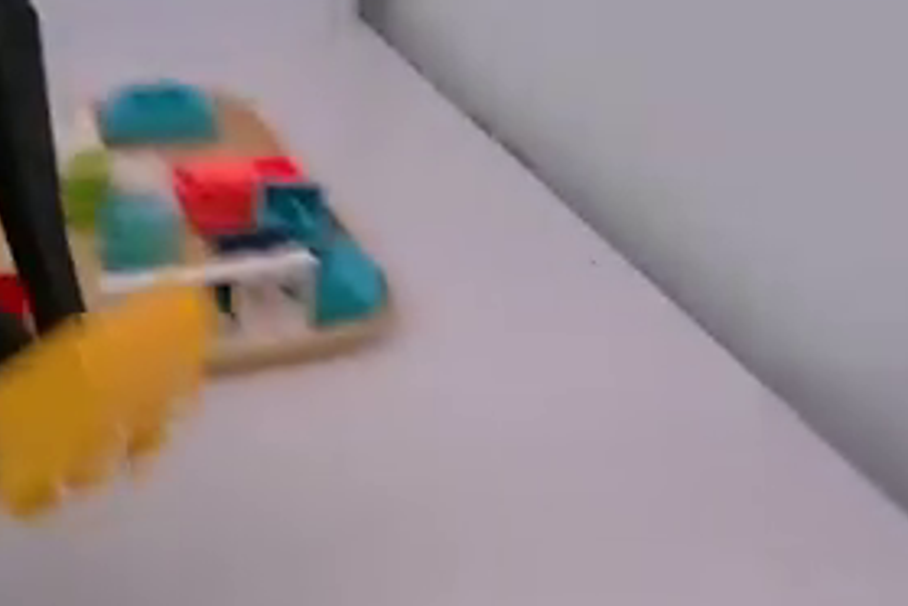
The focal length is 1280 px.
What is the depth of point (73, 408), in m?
0.206
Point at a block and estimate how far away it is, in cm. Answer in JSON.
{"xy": [157, 112], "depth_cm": 70.4}
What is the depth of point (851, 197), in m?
0.511
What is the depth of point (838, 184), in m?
0.518
